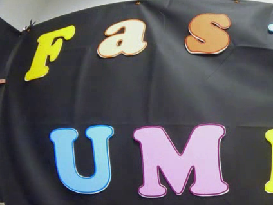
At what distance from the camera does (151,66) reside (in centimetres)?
92.2

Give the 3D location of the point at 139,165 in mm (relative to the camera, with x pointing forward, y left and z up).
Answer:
(816, -3, -276)

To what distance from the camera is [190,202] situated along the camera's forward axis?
714 millimetres

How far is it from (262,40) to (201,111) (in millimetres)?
506

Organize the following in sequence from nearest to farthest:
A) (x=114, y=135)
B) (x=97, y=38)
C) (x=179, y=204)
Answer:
1. (x=179, y=204)
2. (x=114, y=135)
3. (x=97, y=38)

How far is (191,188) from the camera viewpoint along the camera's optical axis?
728 millimetres

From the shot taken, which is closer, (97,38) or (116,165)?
(116,165)

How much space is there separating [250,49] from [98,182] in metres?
0.947

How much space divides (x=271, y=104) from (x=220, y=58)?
1.071ft

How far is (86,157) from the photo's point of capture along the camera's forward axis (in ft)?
2.940

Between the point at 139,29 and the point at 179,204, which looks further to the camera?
the point at 139,29

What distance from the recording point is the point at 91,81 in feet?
3.231

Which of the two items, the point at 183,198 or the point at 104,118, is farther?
the point at 104,118

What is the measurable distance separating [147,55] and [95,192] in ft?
2.300

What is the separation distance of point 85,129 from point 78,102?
0.147m

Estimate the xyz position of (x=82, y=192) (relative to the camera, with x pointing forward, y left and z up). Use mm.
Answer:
(866, 288, -414)

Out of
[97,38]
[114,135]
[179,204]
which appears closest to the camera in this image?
[179,204]

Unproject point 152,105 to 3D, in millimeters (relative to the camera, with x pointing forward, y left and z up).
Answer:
(868, -68, -17)

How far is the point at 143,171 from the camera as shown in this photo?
2.640 feet

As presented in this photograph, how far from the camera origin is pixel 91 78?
0.991 metres

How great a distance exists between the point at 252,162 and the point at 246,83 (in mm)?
386

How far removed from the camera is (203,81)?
0.846m

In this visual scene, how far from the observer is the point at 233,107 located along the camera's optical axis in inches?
30.64
